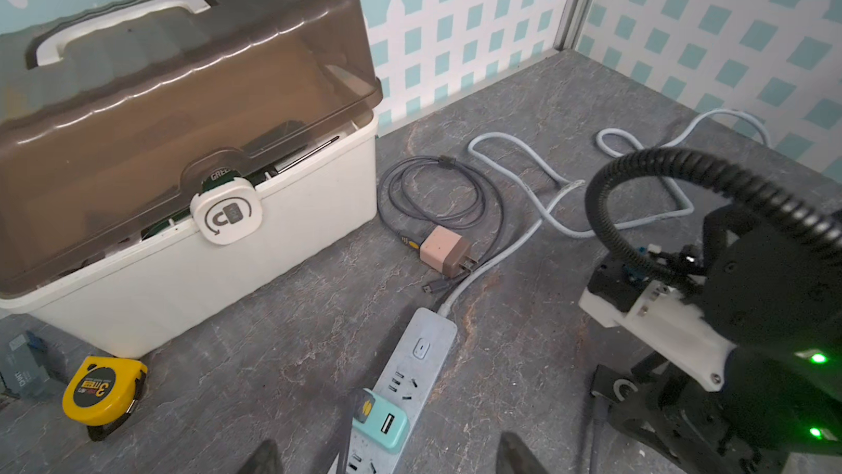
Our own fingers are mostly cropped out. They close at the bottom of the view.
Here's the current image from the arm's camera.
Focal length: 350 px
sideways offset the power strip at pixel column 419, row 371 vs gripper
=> 3.2cm to the right.
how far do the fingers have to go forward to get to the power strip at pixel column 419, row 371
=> Looks like 17.4cm.
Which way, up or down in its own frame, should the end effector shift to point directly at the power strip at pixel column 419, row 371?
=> It's down.
